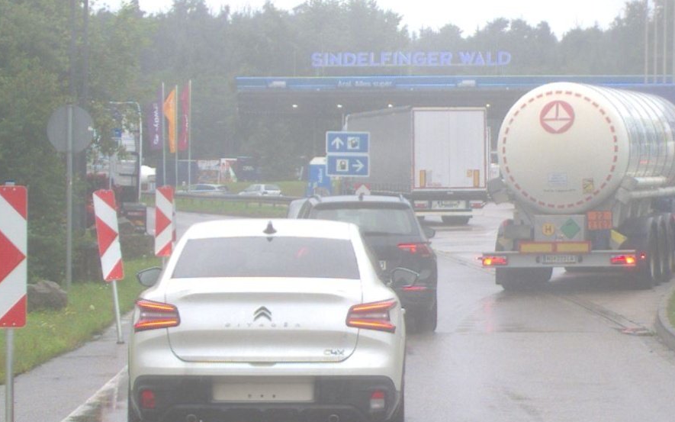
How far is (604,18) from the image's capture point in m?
40.5

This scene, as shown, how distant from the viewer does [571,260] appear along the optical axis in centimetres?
4042

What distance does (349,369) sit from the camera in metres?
15.6

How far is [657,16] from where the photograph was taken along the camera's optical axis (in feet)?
132

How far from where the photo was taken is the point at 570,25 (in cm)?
4060

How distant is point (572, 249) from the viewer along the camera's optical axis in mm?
40420

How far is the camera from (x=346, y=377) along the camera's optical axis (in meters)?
15.6

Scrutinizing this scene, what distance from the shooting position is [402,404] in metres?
15.7

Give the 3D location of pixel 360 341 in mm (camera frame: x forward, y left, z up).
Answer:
(15621, -136, -776)

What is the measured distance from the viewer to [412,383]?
51.8ft
